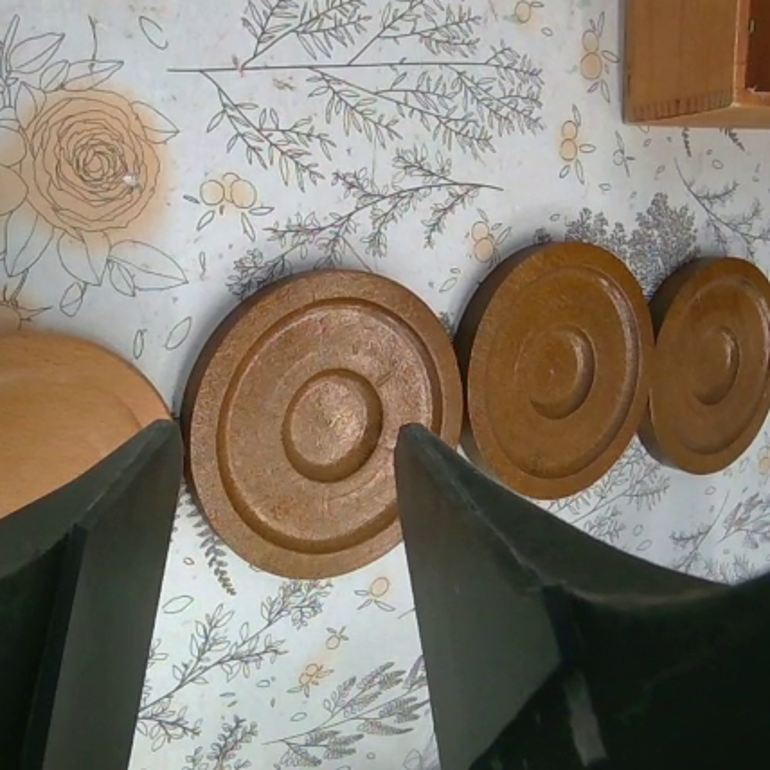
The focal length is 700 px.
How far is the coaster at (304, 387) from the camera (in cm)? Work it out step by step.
Physical size ≈ 10.6 cm
Edges: (238, 553), (395, 282)
Apparent size = √((395 - 238)² + (553 - 282)²) = 313 px
Depth = focal length × physical size / apparent size = 700 × 10.6 / 313 = 23.7 cm
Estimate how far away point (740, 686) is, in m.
0.041
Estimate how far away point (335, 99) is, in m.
0.237
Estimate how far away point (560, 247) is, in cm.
28.0
